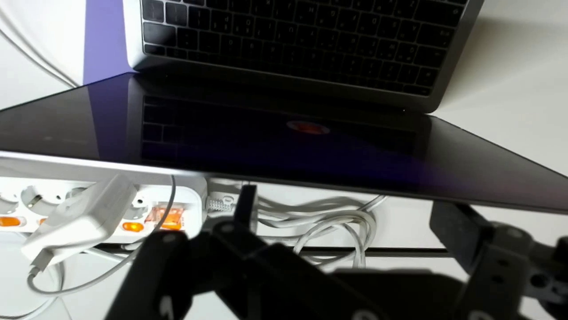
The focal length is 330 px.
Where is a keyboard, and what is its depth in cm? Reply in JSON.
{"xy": [369, 43], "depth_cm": 29.7}
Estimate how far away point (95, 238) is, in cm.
25.8
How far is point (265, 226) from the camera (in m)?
0.397
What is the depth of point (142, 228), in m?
0.348
